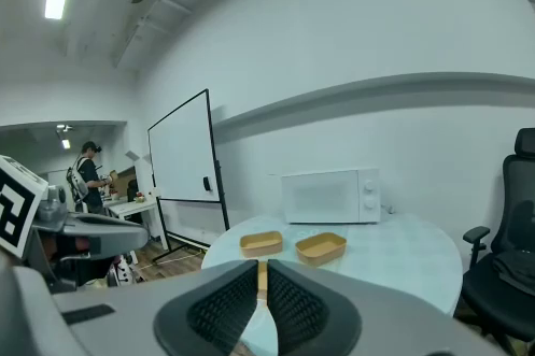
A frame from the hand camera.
Query: How far away from the viewer does the microwave @ [335, 196] sit? Round it.
Result: 70cm from the camera.
Query: Need the microwave @ [335, 196]'s length. Round it.
Result: Best guess, 44cm.
